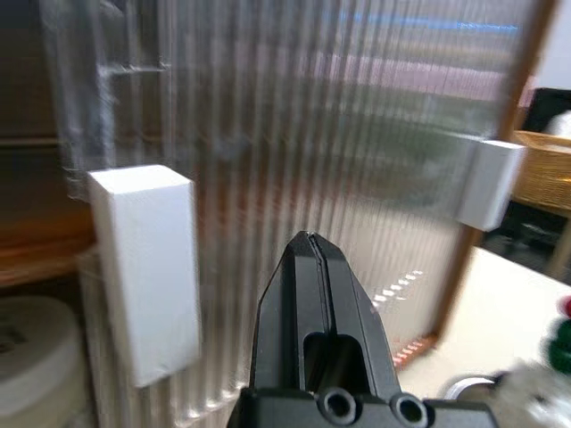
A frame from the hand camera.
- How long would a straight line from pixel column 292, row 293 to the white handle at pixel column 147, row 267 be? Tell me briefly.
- I'd say 3.4 cm.
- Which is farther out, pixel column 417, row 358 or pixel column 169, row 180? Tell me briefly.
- Pixel column 417, row 358 is further.
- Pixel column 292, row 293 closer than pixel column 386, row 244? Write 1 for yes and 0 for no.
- 1
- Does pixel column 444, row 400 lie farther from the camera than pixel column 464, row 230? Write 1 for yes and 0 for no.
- 0
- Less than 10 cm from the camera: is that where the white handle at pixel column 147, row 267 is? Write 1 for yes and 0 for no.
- 1
